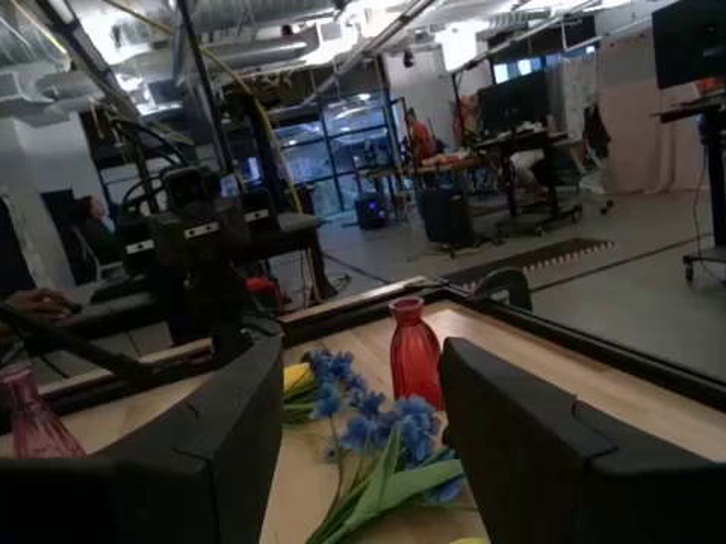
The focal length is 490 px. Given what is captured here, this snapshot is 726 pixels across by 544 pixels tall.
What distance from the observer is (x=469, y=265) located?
13.157 ft

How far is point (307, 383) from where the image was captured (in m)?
0.56

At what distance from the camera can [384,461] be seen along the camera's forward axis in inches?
14.73

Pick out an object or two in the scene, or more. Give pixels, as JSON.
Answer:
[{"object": "blue blossoms", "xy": [360, 416]}]

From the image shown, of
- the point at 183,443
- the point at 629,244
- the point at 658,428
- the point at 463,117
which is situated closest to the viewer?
the point at 183,443

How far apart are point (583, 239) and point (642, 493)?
14.399 feet

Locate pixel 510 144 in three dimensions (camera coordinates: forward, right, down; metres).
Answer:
(4.643, 1.345, -1.176)

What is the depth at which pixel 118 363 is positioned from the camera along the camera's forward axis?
68.3 centimetres

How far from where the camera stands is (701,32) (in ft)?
7.88

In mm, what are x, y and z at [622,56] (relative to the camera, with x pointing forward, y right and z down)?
(4825, 2435, -2035)

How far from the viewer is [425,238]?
5.26 meters

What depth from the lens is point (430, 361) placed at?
50.1cm

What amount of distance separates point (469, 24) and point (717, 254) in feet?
12.88

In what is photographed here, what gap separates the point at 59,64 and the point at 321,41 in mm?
2619

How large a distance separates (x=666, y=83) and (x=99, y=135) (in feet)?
16.79

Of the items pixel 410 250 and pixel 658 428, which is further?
pixel 410 250

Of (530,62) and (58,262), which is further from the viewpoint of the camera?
(530,62)

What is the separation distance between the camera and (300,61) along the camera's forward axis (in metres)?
5.37
